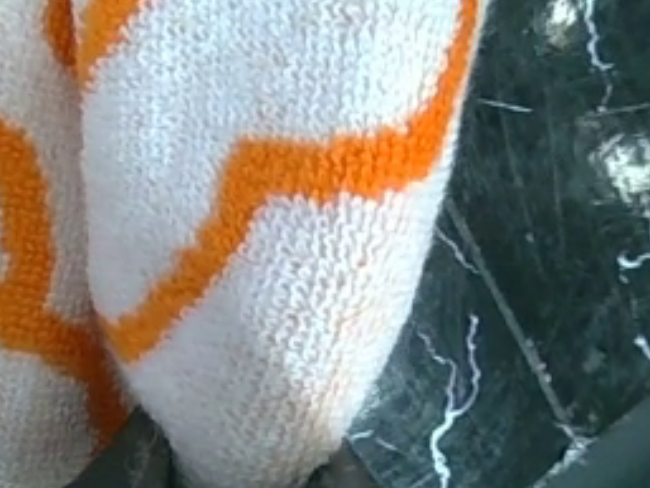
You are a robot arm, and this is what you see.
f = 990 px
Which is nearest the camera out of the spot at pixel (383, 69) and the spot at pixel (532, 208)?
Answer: the spot at pixel (383, 69)
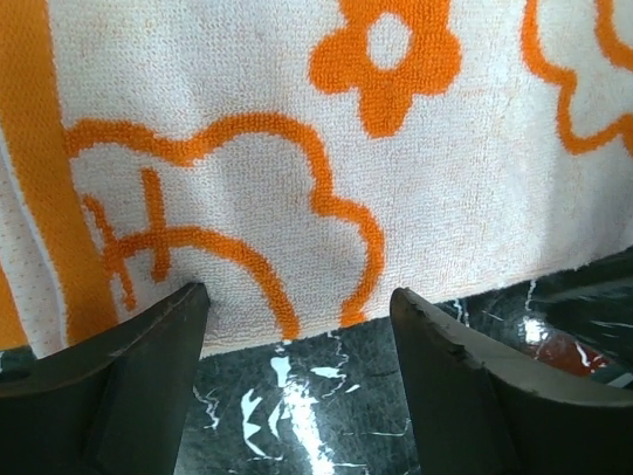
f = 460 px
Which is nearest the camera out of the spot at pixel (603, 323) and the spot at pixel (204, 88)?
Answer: the spot at pixel (204, 88)
